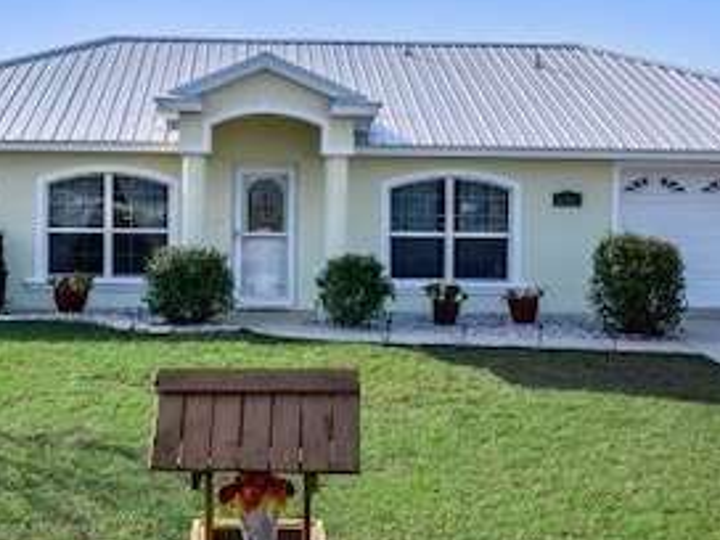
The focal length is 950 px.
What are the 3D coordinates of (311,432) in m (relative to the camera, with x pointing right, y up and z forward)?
(-0.23, -0.72, 4.27)

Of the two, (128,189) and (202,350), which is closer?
(202,350)

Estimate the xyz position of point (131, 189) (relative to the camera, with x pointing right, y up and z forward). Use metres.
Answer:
(-3.65, 1.29, 14.73)

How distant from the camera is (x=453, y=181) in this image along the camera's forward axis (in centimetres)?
1506

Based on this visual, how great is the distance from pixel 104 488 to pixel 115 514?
19.5 inches

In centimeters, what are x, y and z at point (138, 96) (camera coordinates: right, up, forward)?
(-387, 303, 1609)

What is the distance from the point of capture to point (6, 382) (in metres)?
9.43

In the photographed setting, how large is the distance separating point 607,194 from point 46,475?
1086cm

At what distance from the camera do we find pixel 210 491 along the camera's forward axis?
4.34 metres

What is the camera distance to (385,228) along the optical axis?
15.0 metres

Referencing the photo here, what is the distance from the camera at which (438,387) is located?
32.5 ft

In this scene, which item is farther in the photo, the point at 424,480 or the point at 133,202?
the point at 133,202

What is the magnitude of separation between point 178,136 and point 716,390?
26.5 ft

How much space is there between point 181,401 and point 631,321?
9.96 meters

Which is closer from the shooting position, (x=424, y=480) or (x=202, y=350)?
(x=424, y=480)

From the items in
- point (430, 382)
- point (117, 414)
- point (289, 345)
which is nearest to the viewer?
point (117, 414)

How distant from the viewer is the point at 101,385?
30.9 feet

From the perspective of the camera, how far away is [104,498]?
6.42 metres

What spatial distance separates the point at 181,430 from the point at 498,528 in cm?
270

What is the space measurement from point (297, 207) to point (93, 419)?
7188mm

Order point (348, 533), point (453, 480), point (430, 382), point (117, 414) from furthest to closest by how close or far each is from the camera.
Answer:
point (430, 382) > point (117, 414) > point (453, 480) > point (348, 533)

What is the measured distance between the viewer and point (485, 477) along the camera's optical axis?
7.18 meters

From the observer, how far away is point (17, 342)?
11502 millimetres
